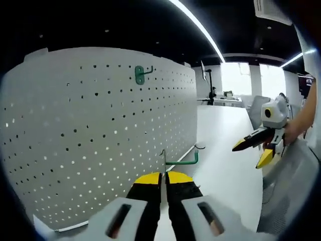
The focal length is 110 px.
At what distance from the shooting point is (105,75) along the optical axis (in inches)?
6.40

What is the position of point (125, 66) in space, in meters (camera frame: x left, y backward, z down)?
(0.075, -0.189, -0.116)

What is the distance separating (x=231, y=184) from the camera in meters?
0.241

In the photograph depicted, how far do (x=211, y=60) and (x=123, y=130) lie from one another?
230.54 inches

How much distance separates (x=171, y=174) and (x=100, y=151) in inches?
5.87

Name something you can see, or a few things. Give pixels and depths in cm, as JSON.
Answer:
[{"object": "white pegboard", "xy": [90, 135], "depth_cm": 15.6}, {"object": "small black hook", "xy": [200, 147], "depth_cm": 50.1}]

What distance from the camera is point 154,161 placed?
29.5 centimetres

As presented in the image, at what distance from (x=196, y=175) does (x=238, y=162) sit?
19.7cm

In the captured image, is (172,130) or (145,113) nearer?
(145,113)

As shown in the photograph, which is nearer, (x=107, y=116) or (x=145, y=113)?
(x=107, y=116)

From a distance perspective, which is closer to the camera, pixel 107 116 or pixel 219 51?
pixel 107 116

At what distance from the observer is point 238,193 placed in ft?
0.644

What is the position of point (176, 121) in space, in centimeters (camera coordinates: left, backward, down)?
(-4.9, -35.7, -0.3)

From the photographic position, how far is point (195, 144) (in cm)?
53.2

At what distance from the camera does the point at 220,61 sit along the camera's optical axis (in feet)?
13.783

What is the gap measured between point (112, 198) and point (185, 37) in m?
3.969

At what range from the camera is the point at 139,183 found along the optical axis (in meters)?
0.079

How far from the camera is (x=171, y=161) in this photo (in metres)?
0.367
